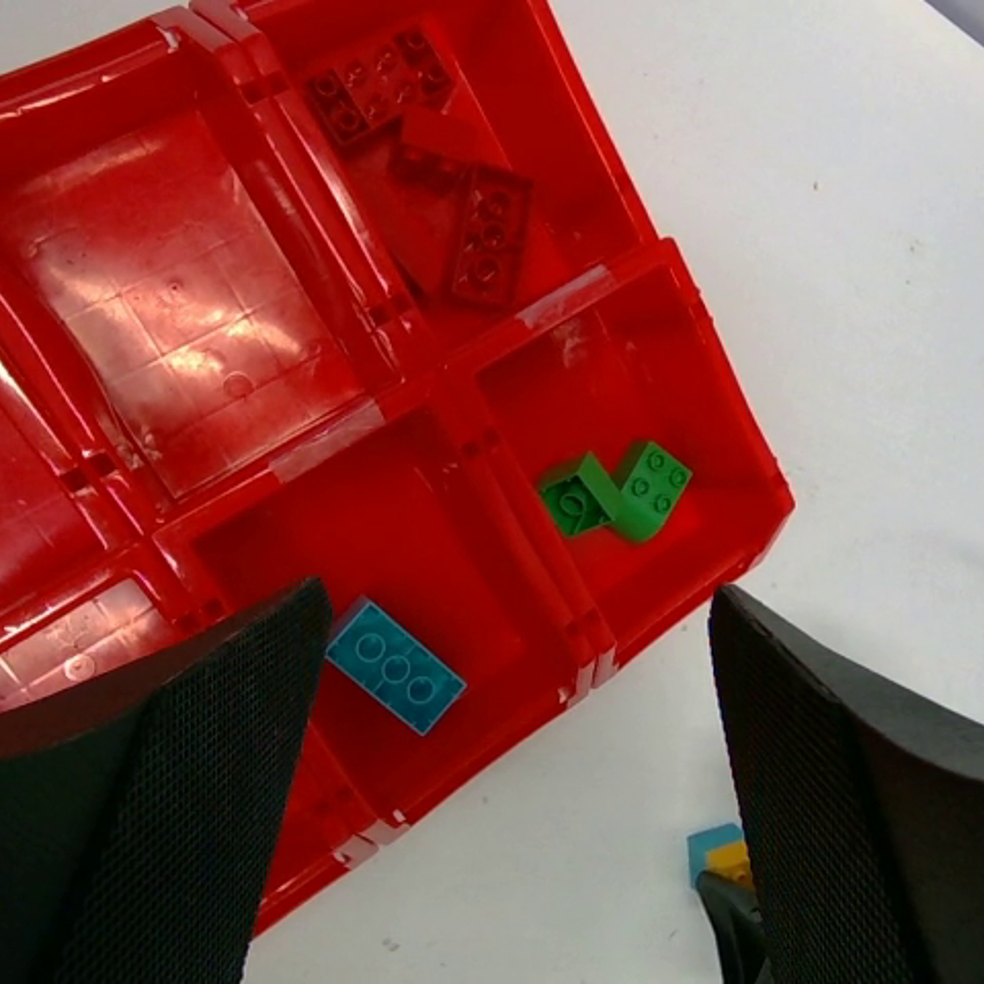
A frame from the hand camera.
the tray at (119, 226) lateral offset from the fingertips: Left by 17.8cm.
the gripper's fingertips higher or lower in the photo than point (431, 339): Lower.
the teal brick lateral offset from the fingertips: Left by 6.4cm.
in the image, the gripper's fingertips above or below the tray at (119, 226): Below.
